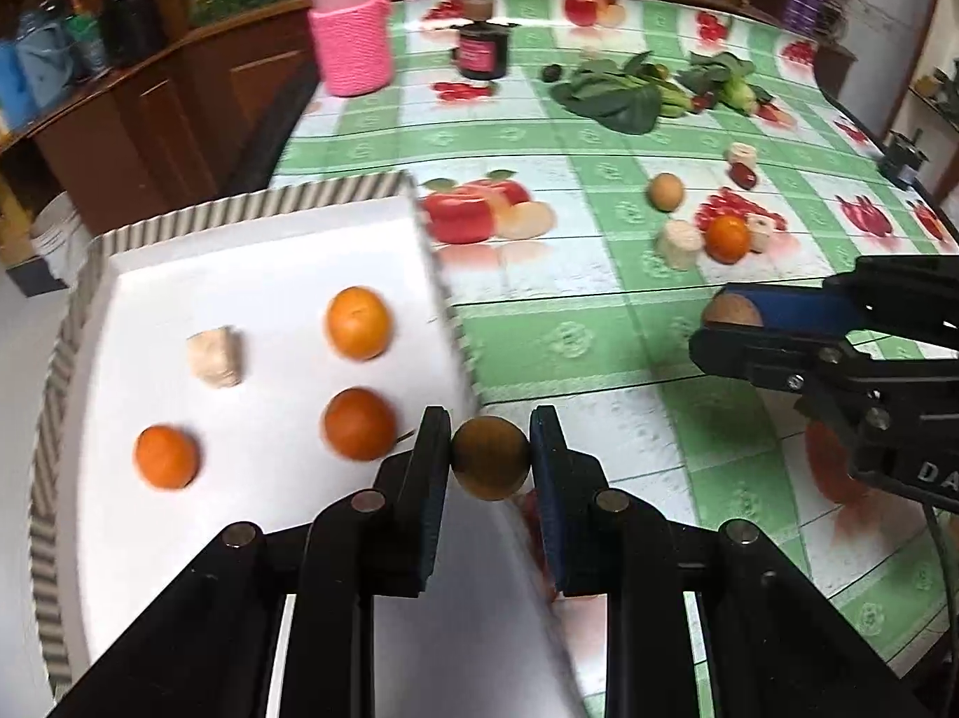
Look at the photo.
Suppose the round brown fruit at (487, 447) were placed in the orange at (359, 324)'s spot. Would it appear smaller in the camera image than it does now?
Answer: Yes
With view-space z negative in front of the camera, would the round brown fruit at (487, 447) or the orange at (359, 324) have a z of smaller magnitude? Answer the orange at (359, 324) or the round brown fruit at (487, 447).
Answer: The round brown fruit
